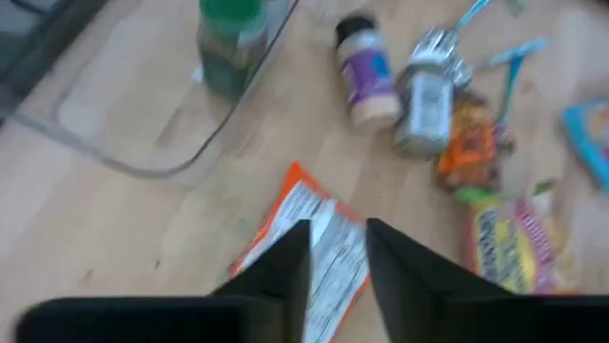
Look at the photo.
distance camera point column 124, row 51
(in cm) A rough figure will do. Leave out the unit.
29
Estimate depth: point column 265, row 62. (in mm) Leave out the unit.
322
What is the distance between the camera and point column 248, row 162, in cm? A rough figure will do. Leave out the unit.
29
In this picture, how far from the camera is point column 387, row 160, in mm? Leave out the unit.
324
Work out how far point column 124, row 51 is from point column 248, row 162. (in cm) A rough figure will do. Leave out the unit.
16
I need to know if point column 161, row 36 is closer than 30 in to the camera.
Yes
